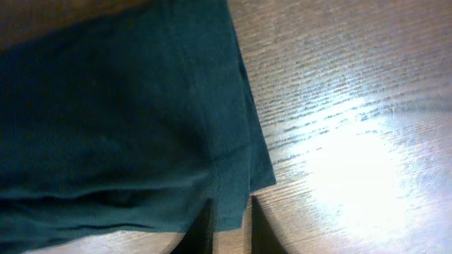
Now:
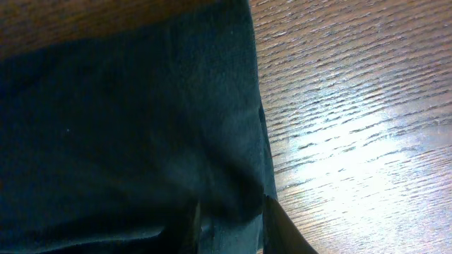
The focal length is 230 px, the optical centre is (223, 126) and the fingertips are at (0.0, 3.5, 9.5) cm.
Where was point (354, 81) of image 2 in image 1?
[325, 78]
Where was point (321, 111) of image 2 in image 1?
[301, 101]
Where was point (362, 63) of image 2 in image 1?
[330, 64]
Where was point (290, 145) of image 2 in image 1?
[277, 128]
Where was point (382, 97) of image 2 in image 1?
[347, 90]
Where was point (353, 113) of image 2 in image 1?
[325, 102]
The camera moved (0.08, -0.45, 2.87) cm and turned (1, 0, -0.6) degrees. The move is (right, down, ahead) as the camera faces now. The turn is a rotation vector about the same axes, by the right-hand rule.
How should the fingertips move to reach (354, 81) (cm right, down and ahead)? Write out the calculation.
In image 1: (325, 78)
Lens distortion: small
With the camera's turn undone = (325, 78) rotated by (-1, 0, 0.6) degrees = (325, 83)
Disparity in x = 325 - 354 = -29 px
Pixels from centre = 325 - 223 = 102 px
Depth = (focal length * move right - pixels from centre * move ahead) / disparity = (230 * 0.08 - 102 * 2.87) / (-29) = (18.4 - 292.74) / (-29) = -274.34 / (-29) = 9.5 cm
Right of the camera = (x - centre x) * depth / focal length = (354 - 223) * 9.5 / 230 = 5.4 cm
Down from the camera = (y - centre y) * depth / focal length = (81 - 126) * 9.5 / 230 = -1.9 cm
From the fingertips = (right, down, depth) - fingertips = (5.4, -1.9, 9.5) - (0.0, 3.5, 9.5) = (5.4, -5.4, 0.0) cm
Between the fingers? no
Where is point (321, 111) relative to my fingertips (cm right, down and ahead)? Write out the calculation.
In image 1: (301, 101)
Lens distortion: small
With the camera's turn undone = (301, 101) rotated by (-1, 0, 0.6) degrees = (301, 106)
Disparity in x = 301 - 321 = -20 px
Pixels from centre = 301 - 223 = 78 px
Depth = (focal length * move right - pixels from centre * move ahead) / disparity = (230 * 0.08 - 78 * 2.87) / (-20) = (18.4 - 223.86) / (-20) = -205.46 / (-20) = 10.3 cm
Right of the camera = (x - centre x) * depth / focal length = (321 - 223) * 10.3 / 230 = 4.4 cm
Down from the camera = (y - centre y) * depth / focal length = (111 - 126) * 10.3 / 230 = -0.7 cm
From the fingertips = (right, down, depth) - fingertips = (4.4, -0.7, 10.3) - (0.0, 3.5, 9.5) = (4.4, -4.2, 0.8) cm
Between the fingers? no
